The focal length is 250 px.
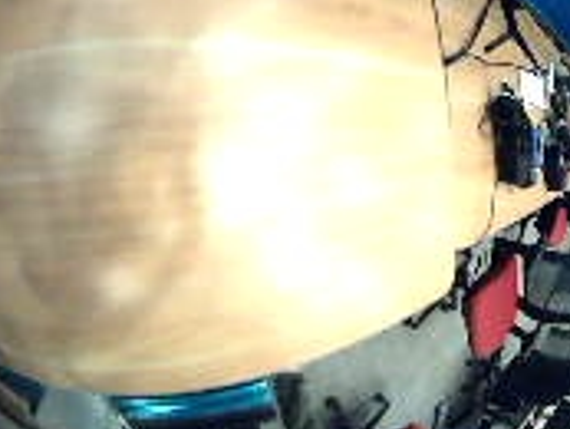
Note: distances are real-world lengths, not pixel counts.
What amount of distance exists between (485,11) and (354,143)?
1.862 ft

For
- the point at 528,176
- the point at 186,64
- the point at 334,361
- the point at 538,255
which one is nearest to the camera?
the point at 186,64

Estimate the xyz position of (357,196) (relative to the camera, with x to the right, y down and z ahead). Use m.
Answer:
(0.074, -0.017, 0.247)

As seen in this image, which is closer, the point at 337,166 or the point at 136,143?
the point at 136,143

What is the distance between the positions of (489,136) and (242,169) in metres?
0.489

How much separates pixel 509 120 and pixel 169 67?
56.0 centimetres

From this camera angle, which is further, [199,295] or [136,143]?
[199,295]

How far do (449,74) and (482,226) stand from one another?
31.1 cm

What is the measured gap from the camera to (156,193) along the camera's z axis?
7.74 inches

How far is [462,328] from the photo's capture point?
5.110 feet

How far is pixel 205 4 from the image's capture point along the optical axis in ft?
0.567

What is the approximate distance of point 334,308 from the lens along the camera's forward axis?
0.854 feet

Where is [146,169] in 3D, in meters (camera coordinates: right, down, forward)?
(-0.113, -0.029, 0.191)

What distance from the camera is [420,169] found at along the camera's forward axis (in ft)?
0.878

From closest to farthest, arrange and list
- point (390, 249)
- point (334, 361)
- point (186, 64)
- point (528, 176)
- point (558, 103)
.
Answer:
point (186, 64)
point (390, 249)
point (528, 176)
point (558, 103)
point (334, 361)

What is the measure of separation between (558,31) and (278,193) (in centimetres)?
88.3

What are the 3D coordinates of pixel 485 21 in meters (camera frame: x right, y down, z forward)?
(0.472, -0.450, 0.333)

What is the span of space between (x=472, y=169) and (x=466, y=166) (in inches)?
0.97

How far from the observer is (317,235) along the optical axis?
0.791 ft

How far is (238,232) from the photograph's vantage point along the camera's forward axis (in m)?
0.220

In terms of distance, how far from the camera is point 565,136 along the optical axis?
0.482 meters

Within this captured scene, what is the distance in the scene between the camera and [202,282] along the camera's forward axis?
21.9cm
